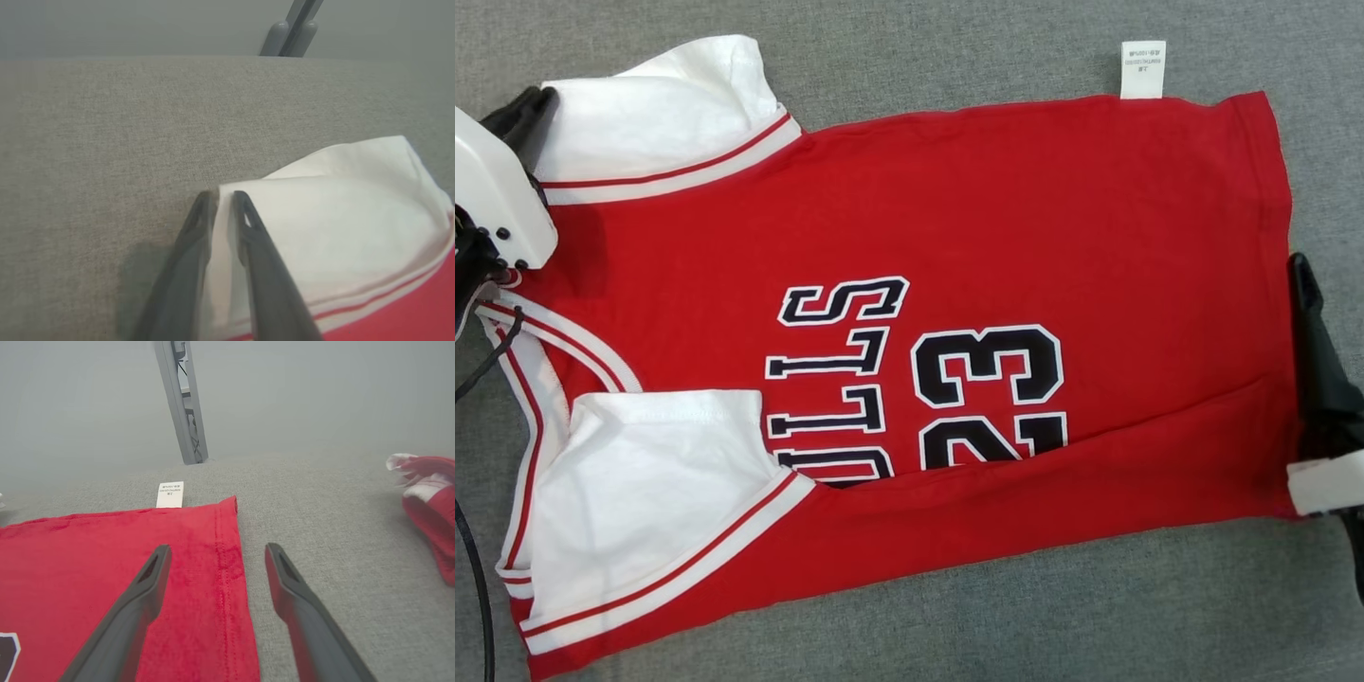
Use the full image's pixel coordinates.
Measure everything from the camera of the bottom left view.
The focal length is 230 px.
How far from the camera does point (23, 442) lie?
0.589m

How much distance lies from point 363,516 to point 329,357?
0.497 meters

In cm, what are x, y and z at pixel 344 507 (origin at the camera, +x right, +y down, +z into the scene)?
(10.8, -0.4, 22.3)

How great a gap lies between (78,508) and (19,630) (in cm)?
15.8

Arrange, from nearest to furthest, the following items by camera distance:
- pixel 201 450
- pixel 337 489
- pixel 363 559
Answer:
pixel 363 559 → pixel 337 489 → pixel 201 450

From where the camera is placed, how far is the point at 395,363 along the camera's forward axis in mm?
561

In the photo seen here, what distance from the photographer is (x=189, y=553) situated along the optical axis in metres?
0.176

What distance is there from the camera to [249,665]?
0.384ft

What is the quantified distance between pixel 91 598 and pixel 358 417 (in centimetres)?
70.4

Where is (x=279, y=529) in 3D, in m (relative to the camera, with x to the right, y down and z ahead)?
(0.045, 0.015, 0.204)

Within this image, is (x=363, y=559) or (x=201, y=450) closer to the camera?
(x=363, y=559)

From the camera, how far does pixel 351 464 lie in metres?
0.296

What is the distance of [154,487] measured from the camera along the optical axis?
29.1 centimetres

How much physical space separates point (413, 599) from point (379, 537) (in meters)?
0.056

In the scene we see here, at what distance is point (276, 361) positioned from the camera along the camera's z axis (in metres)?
0.548

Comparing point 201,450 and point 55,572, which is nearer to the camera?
point 55,572

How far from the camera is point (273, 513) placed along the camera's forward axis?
22.3 cm

